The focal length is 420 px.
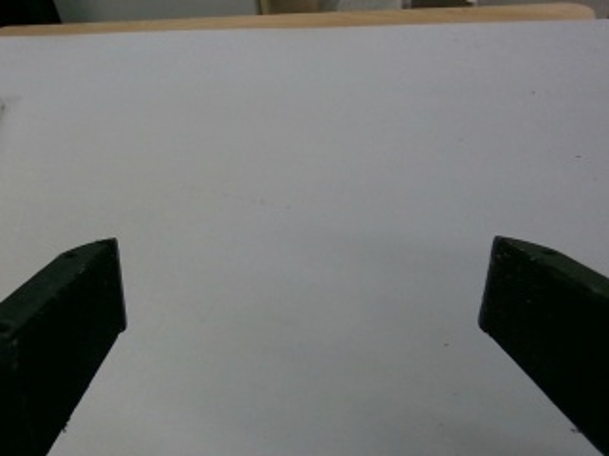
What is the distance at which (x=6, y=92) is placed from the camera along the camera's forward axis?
37.7cm

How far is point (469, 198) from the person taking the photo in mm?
203

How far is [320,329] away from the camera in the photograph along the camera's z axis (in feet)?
0.53

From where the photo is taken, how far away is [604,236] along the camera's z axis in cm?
17.9

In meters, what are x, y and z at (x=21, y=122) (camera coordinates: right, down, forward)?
(-0.238, -0.089, 0.326)

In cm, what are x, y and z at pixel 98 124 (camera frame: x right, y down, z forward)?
(-15.9, -8.0, 30.4)

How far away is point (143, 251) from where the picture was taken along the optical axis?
202 mm

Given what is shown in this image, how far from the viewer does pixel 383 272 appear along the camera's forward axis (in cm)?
17.7

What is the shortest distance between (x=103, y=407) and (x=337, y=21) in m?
0.42

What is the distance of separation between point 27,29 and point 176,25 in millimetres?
290

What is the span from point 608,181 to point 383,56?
18.3 cm

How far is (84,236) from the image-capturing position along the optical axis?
0.704 ft

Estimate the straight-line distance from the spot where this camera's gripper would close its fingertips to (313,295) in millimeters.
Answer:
64

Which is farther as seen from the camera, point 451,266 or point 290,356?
point 451,266

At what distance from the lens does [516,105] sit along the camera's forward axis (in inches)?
10.02

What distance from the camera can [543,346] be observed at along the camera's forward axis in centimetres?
8.2

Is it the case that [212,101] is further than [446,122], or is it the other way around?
[212,101]

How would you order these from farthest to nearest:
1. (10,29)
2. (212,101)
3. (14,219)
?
(10,29) > (212,101) > (14,219)

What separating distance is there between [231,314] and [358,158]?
0.380 ft

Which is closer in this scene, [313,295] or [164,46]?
[313,295]

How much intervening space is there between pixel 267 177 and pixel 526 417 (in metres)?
0.16

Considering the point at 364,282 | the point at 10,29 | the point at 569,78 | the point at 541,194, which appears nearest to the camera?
the point at 364,282

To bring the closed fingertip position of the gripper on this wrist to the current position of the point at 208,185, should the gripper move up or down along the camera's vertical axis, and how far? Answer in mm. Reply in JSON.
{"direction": "up", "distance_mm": 31}

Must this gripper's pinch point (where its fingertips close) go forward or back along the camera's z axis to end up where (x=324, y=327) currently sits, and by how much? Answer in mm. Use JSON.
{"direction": "forward", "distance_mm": 49}

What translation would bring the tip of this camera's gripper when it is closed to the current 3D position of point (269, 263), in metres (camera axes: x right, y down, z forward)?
(-0.014, 0.010, 0.075)

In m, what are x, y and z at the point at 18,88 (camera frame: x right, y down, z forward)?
(-0.282, -0.138, 0.381)

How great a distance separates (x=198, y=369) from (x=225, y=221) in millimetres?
81
